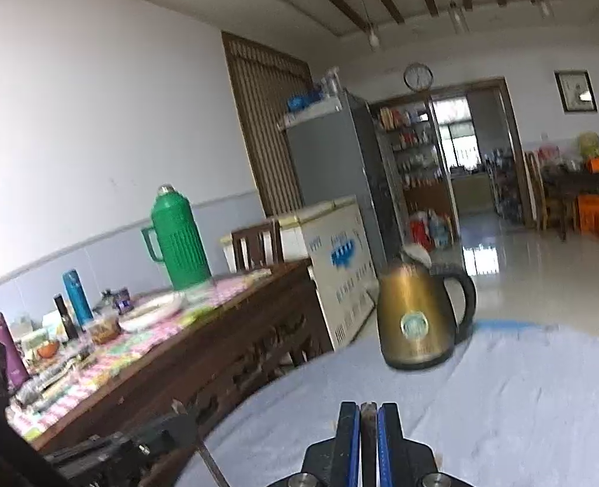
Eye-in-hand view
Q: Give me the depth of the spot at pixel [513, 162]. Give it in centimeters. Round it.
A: About 418cm
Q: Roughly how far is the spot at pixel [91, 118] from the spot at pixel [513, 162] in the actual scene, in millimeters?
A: About 4715mm
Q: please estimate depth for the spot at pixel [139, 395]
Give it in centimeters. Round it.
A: About 56cm
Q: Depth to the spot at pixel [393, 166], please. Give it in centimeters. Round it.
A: About 416cm
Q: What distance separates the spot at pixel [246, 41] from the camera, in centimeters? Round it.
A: About 298cm
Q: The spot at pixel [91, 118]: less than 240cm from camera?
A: Yes
